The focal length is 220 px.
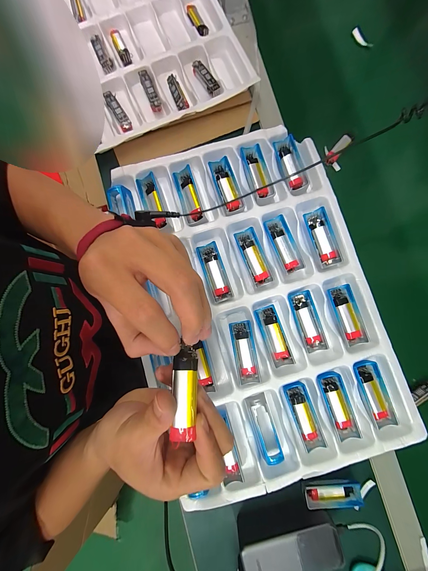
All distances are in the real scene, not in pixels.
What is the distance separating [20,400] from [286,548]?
35.8 centimetres

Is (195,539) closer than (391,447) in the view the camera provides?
No

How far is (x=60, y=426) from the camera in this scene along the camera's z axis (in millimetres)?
232

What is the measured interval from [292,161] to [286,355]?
272 mm

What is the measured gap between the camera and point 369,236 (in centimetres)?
96.8

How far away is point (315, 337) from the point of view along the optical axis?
0.934 feet

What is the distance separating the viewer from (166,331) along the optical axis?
0.434ft

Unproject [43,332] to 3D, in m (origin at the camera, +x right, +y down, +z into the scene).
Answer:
(-0.170, 0.049, 0.222)

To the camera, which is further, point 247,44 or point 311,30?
point 311,30

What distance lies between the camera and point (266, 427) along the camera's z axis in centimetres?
28.6

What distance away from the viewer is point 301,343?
286 millimetres

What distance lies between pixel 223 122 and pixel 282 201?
23.2 cm

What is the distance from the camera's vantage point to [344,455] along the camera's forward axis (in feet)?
0.84

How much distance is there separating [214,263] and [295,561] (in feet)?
1.29

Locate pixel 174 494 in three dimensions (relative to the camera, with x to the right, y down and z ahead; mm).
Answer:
(-27, 149, 147)

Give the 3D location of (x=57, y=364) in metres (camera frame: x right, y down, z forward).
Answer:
(-0.168, 0.087, 0.237)

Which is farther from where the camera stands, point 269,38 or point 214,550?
point 269,38

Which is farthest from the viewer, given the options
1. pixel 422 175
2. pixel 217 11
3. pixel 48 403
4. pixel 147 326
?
pixel 422 175

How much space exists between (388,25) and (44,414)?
1257mm

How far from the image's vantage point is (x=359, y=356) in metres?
0.28

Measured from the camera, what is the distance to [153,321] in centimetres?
12.3

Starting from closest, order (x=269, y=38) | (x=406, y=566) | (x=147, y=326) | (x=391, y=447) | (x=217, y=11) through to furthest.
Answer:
(x=147, y=326)
(x=391, y=447)
(x=406, y=566)
(x=217, y=11)
(x=269, y=38)

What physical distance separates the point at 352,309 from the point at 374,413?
0.440 ft
